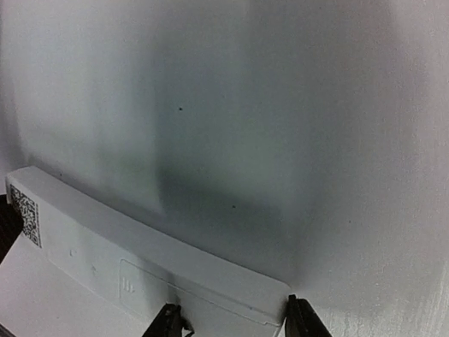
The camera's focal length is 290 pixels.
<question>Which side would I find the QR sticker on relative to my fingers, left or right?</question>
<answer>left</answer>
<question>How far does the arm still need to advance before the fingertips are even with the QR sticker, in cm?</question>
<answer>~3.6 centimetres</answer>
